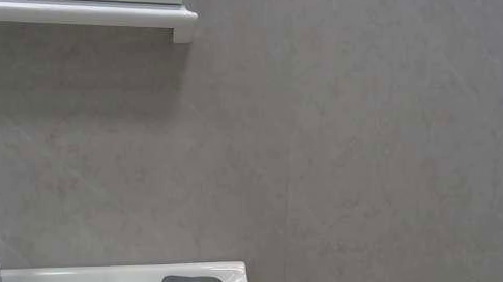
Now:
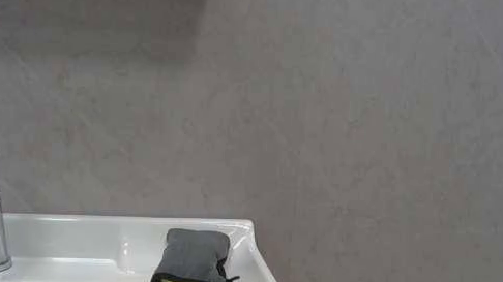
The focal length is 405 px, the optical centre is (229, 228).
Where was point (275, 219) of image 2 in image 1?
[267, 259]
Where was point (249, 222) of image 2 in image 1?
[242, 264]
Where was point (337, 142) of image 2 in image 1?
[323, 181]
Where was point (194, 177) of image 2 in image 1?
[185, 223]
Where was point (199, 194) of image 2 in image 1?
[191, 240]
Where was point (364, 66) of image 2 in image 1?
[344, 108]
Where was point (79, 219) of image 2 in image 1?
[75, 271]
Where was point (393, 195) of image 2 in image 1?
[381, 228]
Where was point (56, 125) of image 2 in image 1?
[49, 182]
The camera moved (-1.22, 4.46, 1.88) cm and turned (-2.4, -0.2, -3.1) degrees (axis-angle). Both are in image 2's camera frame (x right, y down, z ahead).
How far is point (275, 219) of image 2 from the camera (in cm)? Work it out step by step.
In image 1: (267, 259)
Lens distortion: small
Without the rotation = (267, 259) rotated by (2.4, 0.2, 3.1) degrees = (267, 244)
Shift in y = 244 − 219 = 25 px
Pixels from centre = 244 − 228 = 16 px
Depth = (focal length × move down − pixels from centre × move ahead) ÷ shift = (405 × 4.46 − 16 × 1.88) ÷ 25 = (1806.3 − 30.08) ÷ 25 = 1776.22 ÷ 25 = 71.0 cm
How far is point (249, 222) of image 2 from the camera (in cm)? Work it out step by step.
In image 1: (242, 264)
Lens distortion: small
Without the rotation = (242, 264) rotated by (2.4, 0.2, 3.1) degrees = (242, 248)
Shift in y = 248 − 222 = 26 px
Pixels from centre = 248 − 228 = 20 px
Depth = (focal length × move down − pixels from centre × move ahead) ÷ shift = (405 × 4.46 − 20 × 1.88) ÷ 26 = (1806.3 − 37.6) ÷ 26 = 1768.7 ÷ 26 = 68.0 cm
